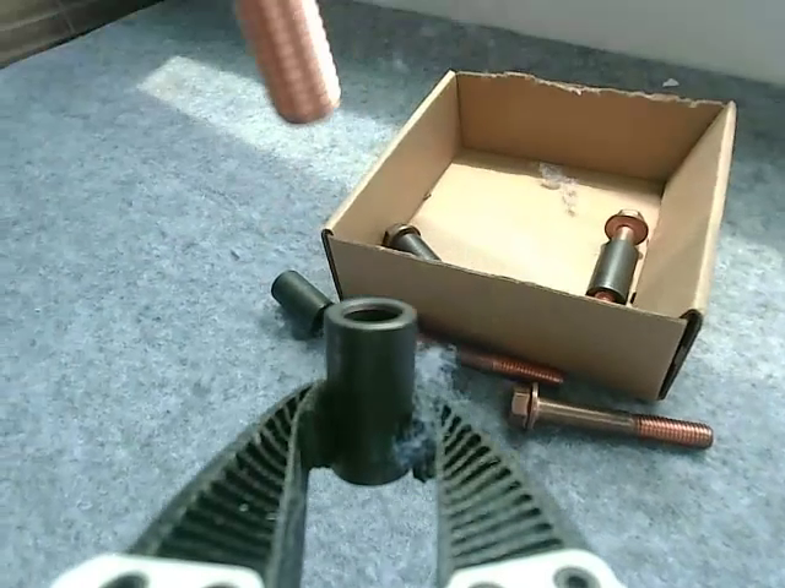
1. How much jaw opening does the dark cylindrical metal sleeve at pixel (x=369, y=331) require?
roughly 1.8 centimetres
2. From the camera, how far is the dark cylindrical metal sleeve at pixel (x=369, y=331)?
roughly 10.2 centimetres
3. Determine the distance from the dark cylindrical metal sleeve at pixel (x=369, y=331) to the cardboard box at pixel (x=513, y=221).
roughly 21.9 centimetres
